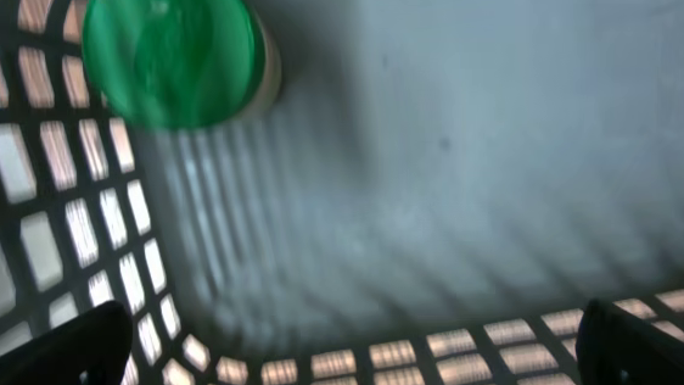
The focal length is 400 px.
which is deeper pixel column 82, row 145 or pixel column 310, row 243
Pixel column 310, row 243, by depth.
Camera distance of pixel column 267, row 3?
The camera is 8.7 inches from pixel column 267, row 3.
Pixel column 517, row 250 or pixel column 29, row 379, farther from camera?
I think pixel column 517, row 250.
